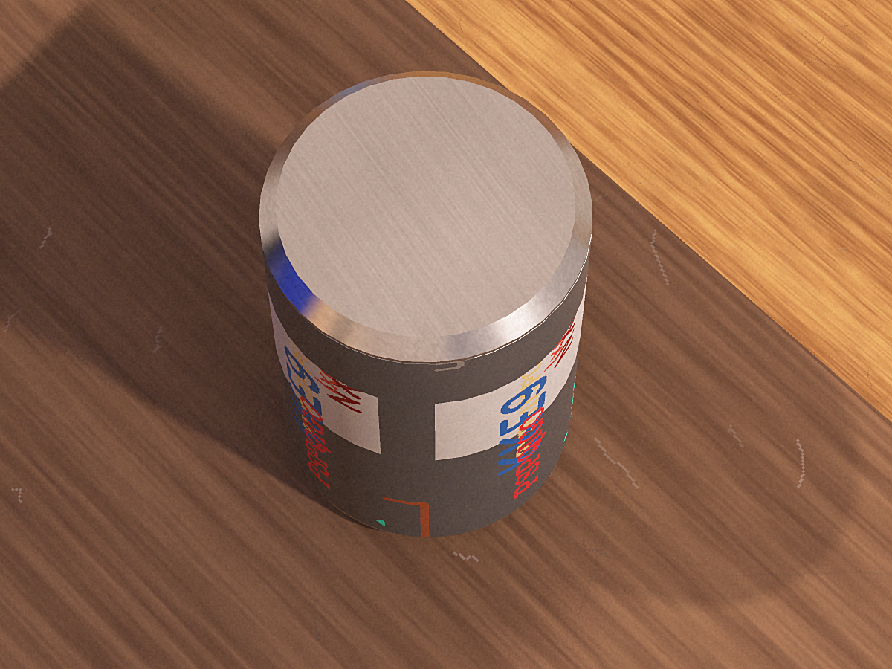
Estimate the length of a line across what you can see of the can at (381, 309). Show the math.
Actual size ≈ 7.3 cm
Endpoints: (272, 324), (585, 283)
Size in the image = sqrt((585 - 272)^2 + (324 - 283)^2) = 316 px
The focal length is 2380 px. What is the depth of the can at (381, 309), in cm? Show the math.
Depth = focal length * actual size / size in the image = 2380 * 7.3 / 316 = 55.0 cm
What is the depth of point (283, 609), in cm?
59.7
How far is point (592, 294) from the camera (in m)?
0.637
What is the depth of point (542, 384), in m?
0.546
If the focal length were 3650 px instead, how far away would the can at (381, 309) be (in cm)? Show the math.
Depth = focal length * actual size / size in the image = 3650 * 7.3 / 316 = 84.3 cm
